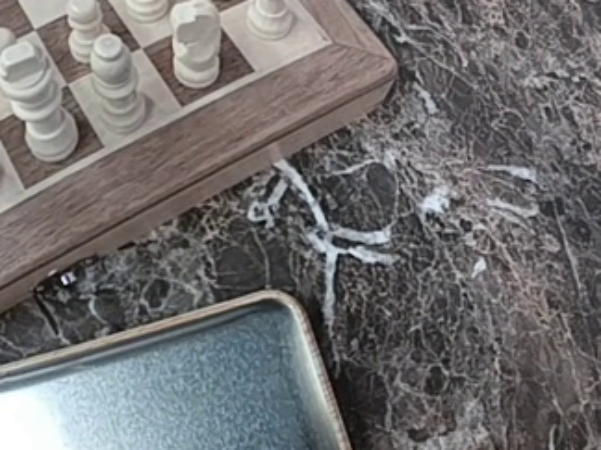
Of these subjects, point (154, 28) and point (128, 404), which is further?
point (154, 28)

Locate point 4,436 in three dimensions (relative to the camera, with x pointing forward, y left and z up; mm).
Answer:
(191, 99, -73)

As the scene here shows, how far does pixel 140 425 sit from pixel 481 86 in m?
0.199

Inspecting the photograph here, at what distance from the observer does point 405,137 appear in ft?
0.840

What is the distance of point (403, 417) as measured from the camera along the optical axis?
21.8cm

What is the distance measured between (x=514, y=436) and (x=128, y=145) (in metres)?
0.176

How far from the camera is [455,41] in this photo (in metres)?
0.278

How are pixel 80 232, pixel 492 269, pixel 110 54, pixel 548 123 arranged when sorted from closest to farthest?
pixel 110 54 → pixel 80 232 → pixel 492 269 → pixel 548 123

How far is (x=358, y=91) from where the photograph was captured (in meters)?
0.232

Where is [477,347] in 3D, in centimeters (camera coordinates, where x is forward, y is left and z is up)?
(23.2, -6.7, -4.5)

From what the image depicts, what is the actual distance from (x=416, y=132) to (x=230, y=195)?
8.2cm

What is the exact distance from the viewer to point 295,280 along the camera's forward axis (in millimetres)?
229

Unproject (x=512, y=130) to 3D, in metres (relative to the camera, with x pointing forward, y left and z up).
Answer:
(0.267, -0.093, 0.041)

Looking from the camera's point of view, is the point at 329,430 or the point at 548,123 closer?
the point at 329,430

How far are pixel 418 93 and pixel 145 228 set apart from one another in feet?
0.419

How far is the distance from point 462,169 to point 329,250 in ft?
0.224

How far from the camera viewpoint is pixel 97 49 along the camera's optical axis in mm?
173

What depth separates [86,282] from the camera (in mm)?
216

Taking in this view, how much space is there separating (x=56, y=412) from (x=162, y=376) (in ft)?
0.126

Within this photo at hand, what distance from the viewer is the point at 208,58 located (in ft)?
0.674

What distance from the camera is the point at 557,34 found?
0.292 metres

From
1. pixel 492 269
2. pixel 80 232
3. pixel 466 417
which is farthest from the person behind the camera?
pixel 492 269

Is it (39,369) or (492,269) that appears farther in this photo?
(492,269)
